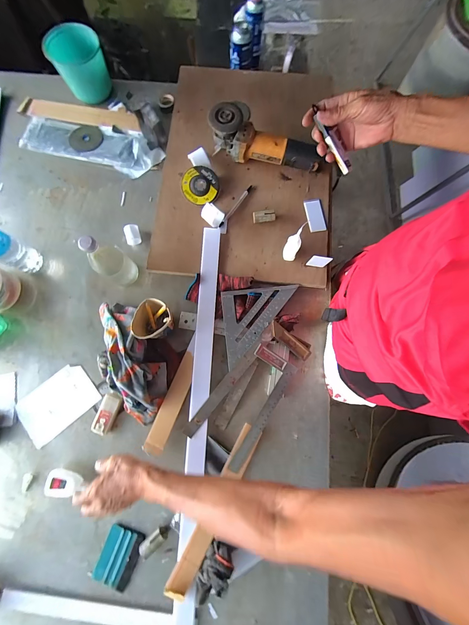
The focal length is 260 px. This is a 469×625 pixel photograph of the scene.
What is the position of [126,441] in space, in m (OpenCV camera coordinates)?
(-0.236, 0.279, 0.554)

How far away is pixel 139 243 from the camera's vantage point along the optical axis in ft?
2.030

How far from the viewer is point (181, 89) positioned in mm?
676

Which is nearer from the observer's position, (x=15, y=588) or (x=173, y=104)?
(x=15, y=588)

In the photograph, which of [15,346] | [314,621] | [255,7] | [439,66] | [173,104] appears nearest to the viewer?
[314,621]

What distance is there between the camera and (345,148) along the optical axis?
46.1 cm

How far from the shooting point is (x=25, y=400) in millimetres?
562

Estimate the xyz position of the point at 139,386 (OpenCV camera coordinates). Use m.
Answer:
(-0.190, 0.146, 0.506)

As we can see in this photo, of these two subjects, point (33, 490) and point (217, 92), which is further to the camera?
point (217, 92)

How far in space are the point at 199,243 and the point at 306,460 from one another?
53.4 centimetres

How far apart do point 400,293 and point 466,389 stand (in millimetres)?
154

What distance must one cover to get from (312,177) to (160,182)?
1.258 ft

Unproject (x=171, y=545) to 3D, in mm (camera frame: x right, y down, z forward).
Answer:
(-125, 465, 512)

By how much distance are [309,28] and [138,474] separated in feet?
3.763

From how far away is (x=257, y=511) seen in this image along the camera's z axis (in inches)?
12.14

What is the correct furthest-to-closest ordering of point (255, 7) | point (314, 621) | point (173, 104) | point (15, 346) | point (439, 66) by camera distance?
point (439, 66) > point (255, 7) > point (173, 104) > point (15, 346) > point (314, 621)

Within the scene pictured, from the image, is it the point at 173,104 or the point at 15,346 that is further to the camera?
the point at 173,104

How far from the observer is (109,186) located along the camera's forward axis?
2.164ft

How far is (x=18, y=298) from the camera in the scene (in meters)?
0.607

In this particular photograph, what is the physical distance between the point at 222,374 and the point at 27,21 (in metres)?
1.612

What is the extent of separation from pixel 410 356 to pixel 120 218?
2.179 feet

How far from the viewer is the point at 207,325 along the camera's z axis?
57.9 centimetres

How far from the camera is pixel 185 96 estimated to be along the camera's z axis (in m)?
0.678
